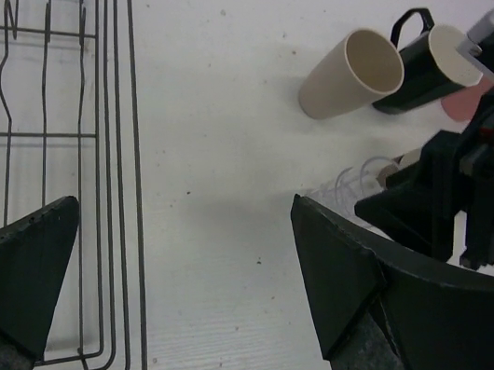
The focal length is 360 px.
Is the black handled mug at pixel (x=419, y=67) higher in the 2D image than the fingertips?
Yes.
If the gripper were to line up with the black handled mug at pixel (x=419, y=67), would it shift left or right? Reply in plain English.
Right, I think.
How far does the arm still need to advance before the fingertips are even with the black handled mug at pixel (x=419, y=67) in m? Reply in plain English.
Roughly 0.281m.
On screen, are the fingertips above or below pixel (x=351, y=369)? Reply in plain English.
In the image, the fingertips are above pixel (x=351, y=369).
